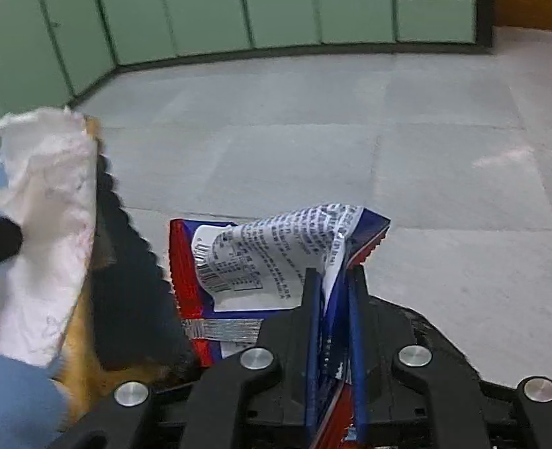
Prompt: From the camera, how far is the spot at pixel (405,126)? Tell me briefly.
Response: The depth of the spot at pixel (405,126) is 1.27m.

Prompt: What's the camera depth reading for the torn snack wrapper @ (267,253)? Use a full sentence.
Response: The z-distance from the camera to the torn snack wrapper @ (267,253) is 0.14m.

Prompt: Which one's nearer, the paper towel @ (45,227) or the spot at pixel (414,24)? Use a full sentence.
Response: Between the paper towel @ (45,227) and the spot at pixel (414,24), the lens is nearest to the paper towel @ (45,227).

Prompt: Quick sanity check: the spot at pixel (409,277) more than 1.8m out from the camera?
Response: nope

Prompt: the spot at pixel (151,312) or the spot at pixel (398,22) nearer to camera
Use a full sentence.
Response: The nearer to the camera, of the spot at pixel (151,312) and the spot at pixel (398,22), is the spot at pixel (151,312).

Prompt: Say which is nearer to the lens: the spot at pixel (265,88) or the spot at pixel (387,136). Use a full sentence.
Response: For the spot at pixel (265,88) versus the spot at pixel (387,136), closer to the camera is the spot at pixel (387,136).

Prompt: how far the spot at pixel (405,126) from the torn snack wrapper @ (267,253)
Use a full sentence.
Response: The torn snack wrapper @ (267,253) lies at a distance from the spot at pixel (405,126) of about 1.26m.

